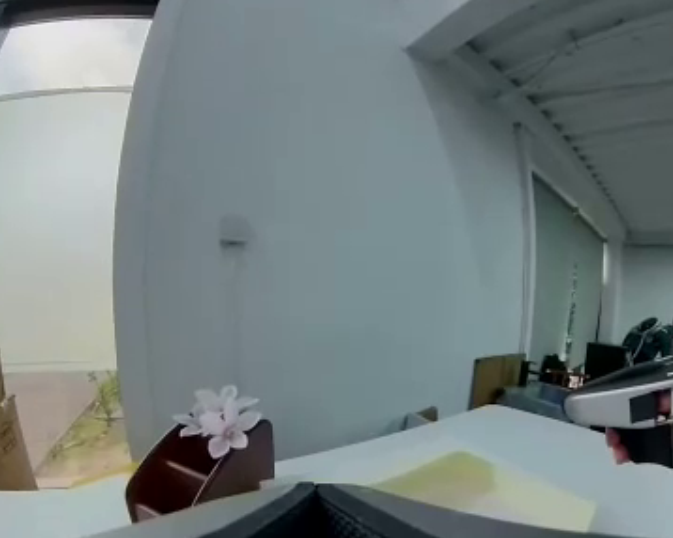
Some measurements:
Q: What's the depth to the point at (260, 94)?
1. 66 cm
2. 29 cm
3. 100 cm
4. 44 cm
A: 3.
Q: What's the depth to the point at (371, 200)?
1. 119 cm
2. 222 cm
A: 1.
Q: What's the depth to the point at (356, 224)?
1. 215 cm
2. 115 cm
3. 404 cm
A: 2.
Q: What's the depth to the point at (410, 241)?
1. 59 cm
2. 40 cm
3. 128 cm
4. 87 cm
A: 3.
Q: What's the depth to the point at (350, 281)?
1. 67 cm
2. 303 cm
3. 183 cm
4. 110 cm
A: 4.
Q: What's the depth to the point at (350, 433)?
1. 104 cm
2. 37 cm
3. 62 cm
A: 1.
Q: Guess how far the point at (510, 377) is from the lens.
1. 268 cm
2. 163 cm
A: 2.
Q: How distant is the point at (350, 281) from the point at (260, 94)?
1. 77 cm
2. 43 cm
A: 1.
